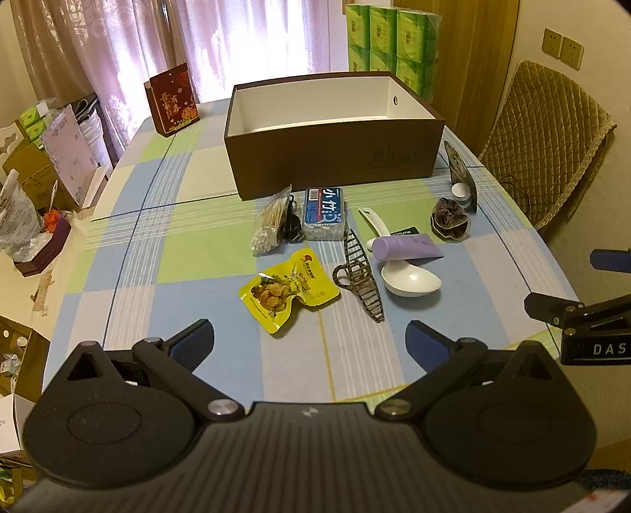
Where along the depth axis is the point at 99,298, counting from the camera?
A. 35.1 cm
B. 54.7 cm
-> A.
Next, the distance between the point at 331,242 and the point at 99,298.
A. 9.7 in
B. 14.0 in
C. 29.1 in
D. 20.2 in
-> B.
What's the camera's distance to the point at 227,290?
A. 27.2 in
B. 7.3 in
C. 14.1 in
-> C.
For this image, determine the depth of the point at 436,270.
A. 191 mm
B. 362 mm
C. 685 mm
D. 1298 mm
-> B.
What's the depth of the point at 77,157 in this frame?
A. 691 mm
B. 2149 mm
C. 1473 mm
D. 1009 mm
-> D.
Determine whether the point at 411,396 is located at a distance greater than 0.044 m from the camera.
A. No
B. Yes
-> B.
